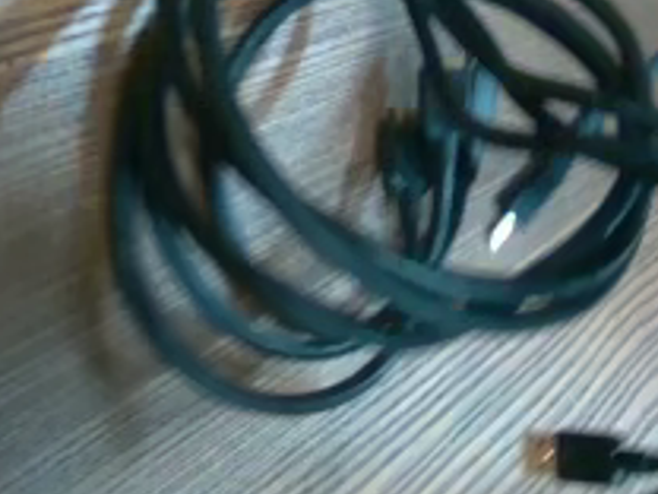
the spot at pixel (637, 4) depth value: 44.2 centimeters
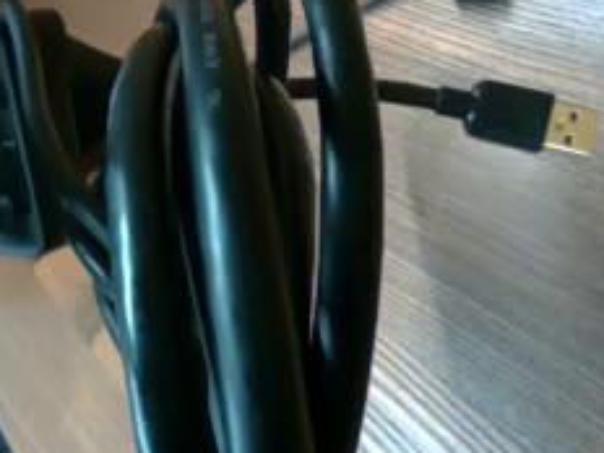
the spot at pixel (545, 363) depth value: 31.8 centimeters
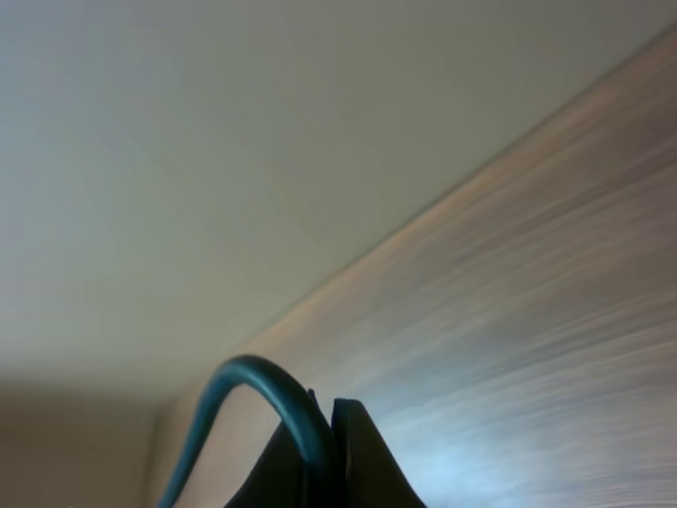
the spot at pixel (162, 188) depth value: 53.8 centimeters
